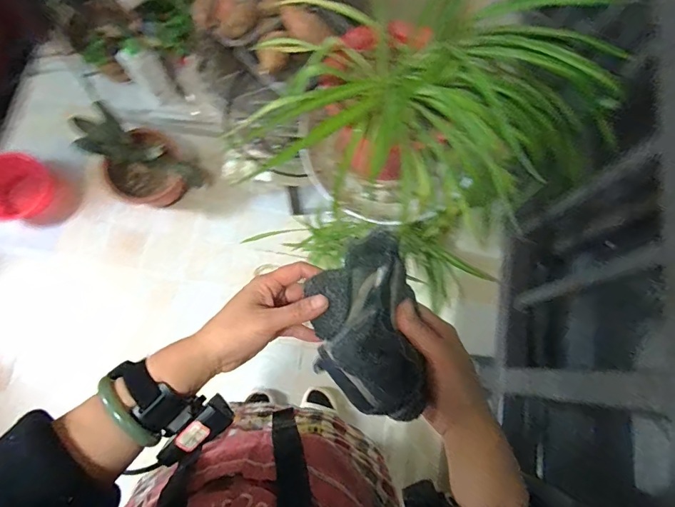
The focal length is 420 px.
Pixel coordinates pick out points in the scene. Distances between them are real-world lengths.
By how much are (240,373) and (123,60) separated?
108.5 centimetres

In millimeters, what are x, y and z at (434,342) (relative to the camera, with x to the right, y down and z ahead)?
(83, 76, 358)

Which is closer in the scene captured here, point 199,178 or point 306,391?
point 306,391

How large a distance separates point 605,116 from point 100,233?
1.56m

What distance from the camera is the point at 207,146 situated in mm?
1561

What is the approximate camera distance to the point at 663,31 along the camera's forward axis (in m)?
0.45

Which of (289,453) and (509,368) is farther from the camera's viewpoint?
(509,368)

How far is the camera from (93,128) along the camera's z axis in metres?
1.25

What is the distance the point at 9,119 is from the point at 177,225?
2.666 ft

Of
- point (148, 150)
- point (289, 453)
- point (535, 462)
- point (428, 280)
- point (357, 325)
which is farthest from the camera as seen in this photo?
point (148, 150)

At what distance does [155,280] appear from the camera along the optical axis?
5.120 feet

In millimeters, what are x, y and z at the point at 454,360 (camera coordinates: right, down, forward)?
(101, 92, 359)

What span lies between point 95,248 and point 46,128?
0.60 meters

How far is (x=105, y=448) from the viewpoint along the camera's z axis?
0.33 m

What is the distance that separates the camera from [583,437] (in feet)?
2.32

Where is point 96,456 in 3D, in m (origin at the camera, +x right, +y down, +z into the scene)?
(-0.189, 0.159, 0.328)

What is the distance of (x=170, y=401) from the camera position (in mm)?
365

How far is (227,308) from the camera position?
1.272 ft

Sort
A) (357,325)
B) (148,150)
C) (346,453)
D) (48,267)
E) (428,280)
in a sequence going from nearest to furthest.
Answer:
(357,325) < (346,453) < (428,280) < (148,150) < (48,267)

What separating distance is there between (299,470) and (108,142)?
1.22m

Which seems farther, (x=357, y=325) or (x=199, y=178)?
(x=199, y=178)

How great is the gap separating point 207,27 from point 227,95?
0.503ft

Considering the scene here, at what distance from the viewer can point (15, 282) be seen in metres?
1.47
